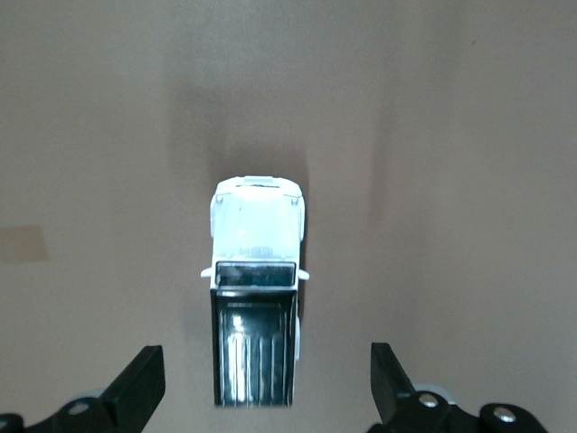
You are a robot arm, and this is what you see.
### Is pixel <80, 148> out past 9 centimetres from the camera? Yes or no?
Yes.

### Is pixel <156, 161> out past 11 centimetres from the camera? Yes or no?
Yes.

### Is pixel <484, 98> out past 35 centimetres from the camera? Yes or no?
No.

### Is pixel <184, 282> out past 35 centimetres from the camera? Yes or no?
No.

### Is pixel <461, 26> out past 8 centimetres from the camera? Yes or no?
Yes.

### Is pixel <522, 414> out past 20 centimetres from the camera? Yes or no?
No.

